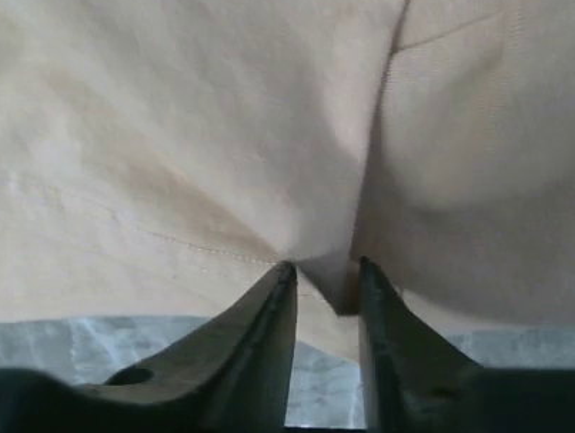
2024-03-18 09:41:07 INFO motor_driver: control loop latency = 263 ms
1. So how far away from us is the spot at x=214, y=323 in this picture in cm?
Around 10.3 centimeters.
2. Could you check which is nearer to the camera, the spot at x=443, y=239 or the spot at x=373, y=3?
It's the spot at x=373, y=3.
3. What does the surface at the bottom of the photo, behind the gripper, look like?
Grey-blue with pale markings
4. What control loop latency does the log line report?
The log line reports a control loop latency of 263 ms.
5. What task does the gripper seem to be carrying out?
It seems to be grasping the edge of a beige piece of fabric, perhaps to move or fold it.
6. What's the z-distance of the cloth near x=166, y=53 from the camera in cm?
Its depth is about 14.6 centimeters.
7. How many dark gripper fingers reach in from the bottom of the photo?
There are two dark gripper fingers.
